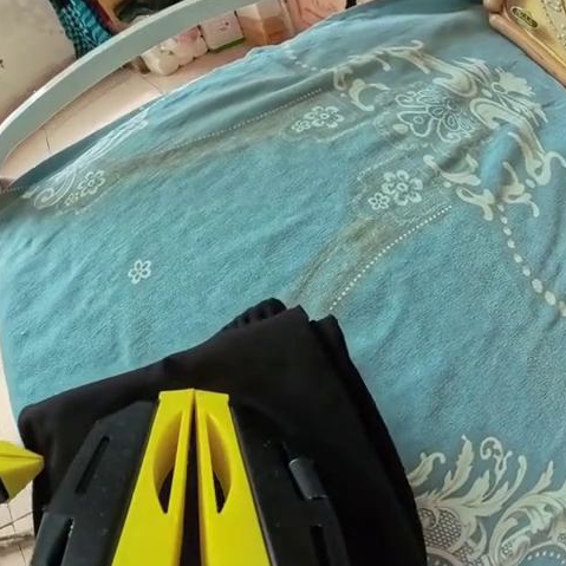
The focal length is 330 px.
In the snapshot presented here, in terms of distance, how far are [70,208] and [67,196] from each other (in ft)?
0.090

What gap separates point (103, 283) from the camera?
0.349 m

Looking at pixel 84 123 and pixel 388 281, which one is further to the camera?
pixel 84 123

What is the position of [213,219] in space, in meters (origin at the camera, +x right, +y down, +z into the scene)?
(-0.072, -0.071, 0.368)

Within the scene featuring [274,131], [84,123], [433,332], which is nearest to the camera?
[433,332]

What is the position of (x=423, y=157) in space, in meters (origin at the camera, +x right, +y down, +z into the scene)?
(0.162, -0.149, 0.376)

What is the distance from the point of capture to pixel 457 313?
0.293m

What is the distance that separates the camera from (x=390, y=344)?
0.938ft

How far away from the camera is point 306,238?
0.342m

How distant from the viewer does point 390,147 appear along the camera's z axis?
388 millimetres

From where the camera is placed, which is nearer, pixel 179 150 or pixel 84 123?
pixel 179 150

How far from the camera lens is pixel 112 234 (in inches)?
14.96

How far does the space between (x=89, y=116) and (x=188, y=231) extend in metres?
2.081

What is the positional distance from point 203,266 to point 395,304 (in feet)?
0.613

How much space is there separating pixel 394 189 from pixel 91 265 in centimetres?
34.9

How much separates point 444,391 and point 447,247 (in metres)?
0.137

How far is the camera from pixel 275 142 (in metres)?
0.410

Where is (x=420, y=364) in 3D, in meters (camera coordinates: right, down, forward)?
(0.119, 0.060, 0.275)

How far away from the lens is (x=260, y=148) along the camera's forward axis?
1.341ft

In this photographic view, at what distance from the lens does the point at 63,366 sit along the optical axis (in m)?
0.307

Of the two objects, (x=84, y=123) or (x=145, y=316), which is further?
(x=84, y=123)

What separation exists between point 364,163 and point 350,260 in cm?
12.8

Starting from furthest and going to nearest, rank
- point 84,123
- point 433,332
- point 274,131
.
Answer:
point 84,123 > point 274,131 > point 433,332
